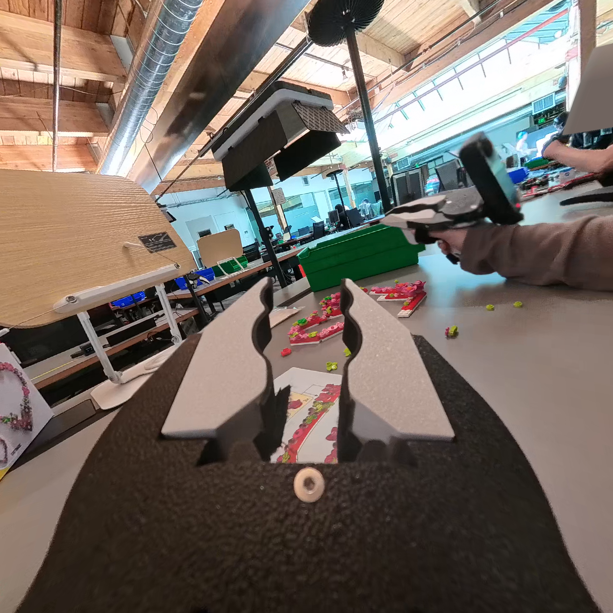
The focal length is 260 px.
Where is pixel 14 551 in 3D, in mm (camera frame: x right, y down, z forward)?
(-224, 188, 197)

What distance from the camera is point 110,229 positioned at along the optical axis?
469 millimetres

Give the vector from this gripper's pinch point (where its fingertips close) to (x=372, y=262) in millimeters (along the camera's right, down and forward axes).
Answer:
(158, -90, 463)

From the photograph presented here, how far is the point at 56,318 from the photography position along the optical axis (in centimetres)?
35.5

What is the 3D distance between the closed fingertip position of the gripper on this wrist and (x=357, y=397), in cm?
9.2

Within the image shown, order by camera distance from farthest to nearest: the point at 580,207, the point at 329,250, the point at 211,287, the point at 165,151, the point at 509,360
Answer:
1. the point at 165,151
2. the point at 211,287
3. the point at 580,207
4. the point at 329,250
5. the point at 509,360

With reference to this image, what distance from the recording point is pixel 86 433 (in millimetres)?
337

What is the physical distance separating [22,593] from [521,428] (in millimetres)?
336

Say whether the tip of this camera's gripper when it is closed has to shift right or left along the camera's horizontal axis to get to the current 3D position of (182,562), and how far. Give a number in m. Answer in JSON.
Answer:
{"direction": "left", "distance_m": 0.020}

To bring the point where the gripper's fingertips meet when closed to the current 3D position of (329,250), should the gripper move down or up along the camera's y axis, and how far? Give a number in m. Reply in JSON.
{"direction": "up", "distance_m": 0.118}

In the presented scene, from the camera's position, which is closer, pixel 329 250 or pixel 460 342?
pixel 460 342

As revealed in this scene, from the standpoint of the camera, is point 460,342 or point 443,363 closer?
point 443,363

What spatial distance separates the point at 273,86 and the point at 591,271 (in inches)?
22.69

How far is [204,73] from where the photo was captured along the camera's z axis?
101.96 inches

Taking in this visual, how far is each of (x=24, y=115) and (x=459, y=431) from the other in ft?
17.107

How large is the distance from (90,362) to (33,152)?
4.949m

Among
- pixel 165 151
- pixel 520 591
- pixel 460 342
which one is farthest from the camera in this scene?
pixel 165 151

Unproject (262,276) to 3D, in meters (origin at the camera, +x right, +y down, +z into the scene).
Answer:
(-0.378, -0.258, 2.200)

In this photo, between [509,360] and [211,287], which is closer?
[509,360]

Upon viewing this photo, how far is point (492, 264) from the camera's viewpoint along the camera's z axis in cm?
35.8

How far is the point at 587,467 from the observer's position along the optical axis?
13.4 cm

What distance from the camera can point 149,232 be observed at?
53.0 centimetres

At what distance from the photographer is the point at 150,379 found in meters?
0.076

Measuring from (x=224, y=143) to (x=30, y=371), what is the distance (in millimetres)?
1761

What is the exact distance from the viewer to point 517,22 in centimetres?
407.2

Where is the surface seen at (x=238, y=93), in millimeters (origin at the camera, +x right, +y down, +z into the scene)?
(-1068, -3349, 4048)

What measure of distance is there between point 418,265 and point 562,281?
30.0 cm
